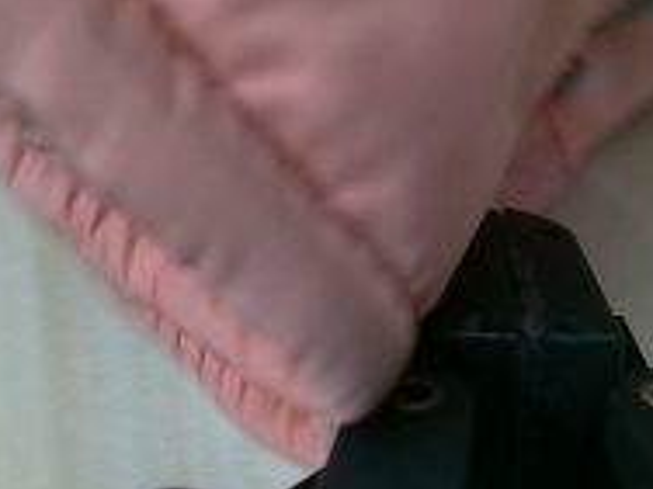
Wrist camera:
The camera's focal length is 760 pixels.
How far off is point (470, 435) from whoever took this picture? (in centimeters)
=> 6.5
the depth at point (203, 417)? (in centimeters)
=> 14.1
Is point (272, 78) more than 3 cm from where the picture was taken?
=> Yep
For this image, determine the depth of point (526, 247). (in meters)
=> 0.090
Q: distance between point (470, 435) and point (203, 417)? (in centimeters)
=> 8.4
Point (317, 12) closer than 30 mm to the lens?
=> Nope
